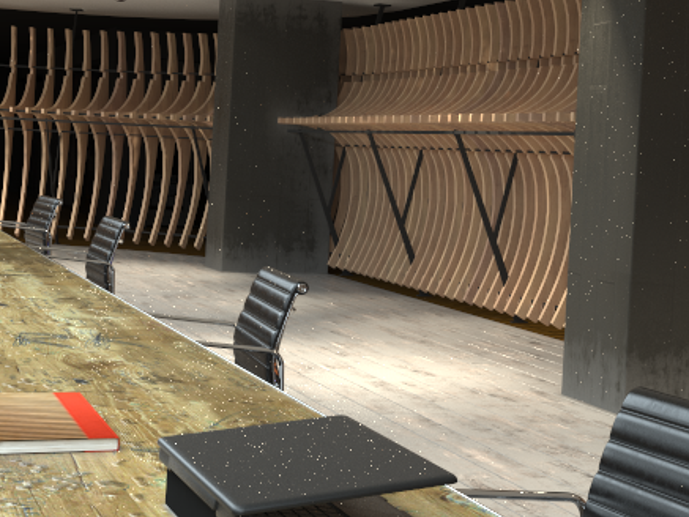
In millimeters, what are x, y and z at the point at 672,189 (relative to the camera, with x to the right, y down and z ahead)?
(1635, -340, 6895)

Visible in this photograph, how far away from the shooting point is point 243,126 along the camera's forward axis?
45.6 ft

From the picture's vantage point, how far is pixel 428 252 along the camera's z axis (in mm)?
12244

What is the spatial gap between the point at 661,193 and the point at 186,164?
9.93m

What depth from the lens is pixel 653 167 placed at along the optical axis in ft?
22.5

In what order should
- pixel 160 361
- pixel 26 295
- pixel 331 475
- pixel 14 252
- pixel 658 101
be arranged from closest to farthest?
1. pixel 331 475
2. pixel 160 361
3. pixel 26 295
4. pixel 14 252
5. pixel 658 101

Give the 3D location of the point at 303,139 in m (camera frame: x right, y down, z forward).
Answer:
(-0.41, -1.18, 13.88)

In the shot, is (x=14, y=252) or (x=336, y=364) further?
(x=336, y=364)

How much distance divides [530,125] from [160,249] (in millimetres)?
7683

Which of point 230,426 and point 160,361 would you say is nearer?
point 230,426

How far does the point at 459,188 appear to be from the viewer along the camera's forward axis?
39.0ft

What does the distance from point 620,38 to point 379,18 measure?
739cm

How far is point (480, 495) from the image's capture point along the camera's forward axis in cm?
221

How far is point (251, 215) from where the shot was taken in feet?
45.9

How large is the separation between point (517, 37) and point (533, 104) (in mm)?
1097

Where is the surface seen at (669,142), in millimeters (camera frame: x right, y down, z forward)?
(1617, -575, 6867)

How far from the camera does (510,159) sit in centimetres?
1082

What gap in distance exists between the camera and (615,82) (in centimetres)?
701

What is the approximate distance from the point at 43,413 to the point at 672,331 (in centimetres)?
513

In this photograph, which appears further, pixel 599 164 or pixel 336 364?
pixel 336 364

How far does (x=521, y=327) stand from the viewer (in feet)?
34.7

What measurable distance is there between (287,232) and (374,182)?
105 centimetres

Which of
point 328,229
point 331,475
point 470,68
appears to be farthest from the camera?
point 328,229
